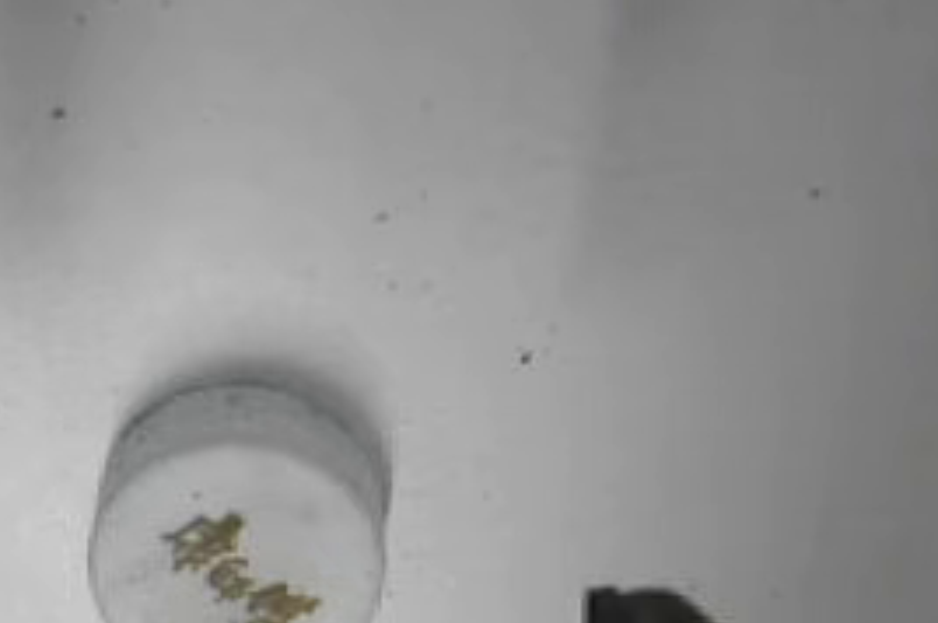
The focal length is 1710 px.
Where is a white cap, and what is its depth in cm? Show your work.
Position in the image: (243, 502)
Edges: (96, 535), (383, 548)
Span in pixels = √((383 − 96)² + (548 − 535)²) = 287 px
True span ≈ 2.8 cm
Depth = focal length × true span ÷ span in pixels = 1710 × 2.8 ÷ 287 = 16.7 cm
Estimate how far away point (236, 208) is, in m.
0.164
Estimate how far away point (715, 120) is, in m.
0.159
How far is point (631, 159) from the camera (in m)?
0.161
